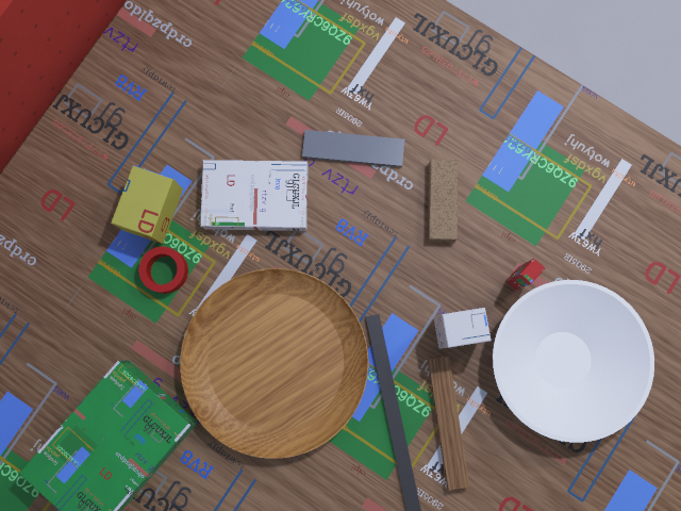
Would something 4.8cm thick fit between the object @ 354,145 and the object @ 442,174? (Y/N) N.
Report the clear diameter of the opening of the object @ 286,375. 18.9cm.
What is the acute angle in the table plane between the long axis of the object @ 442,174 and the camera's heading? 6 degrees.
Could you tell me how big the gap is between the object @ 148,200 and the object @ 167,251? 0.5cm.
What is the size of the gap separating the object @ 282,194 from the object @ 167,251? 3.6cm.
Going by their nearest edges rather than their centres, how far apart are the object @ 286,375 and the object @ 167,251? 3.2cm.
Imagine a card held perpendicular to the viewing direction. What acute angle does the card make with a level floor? 7 degrees.
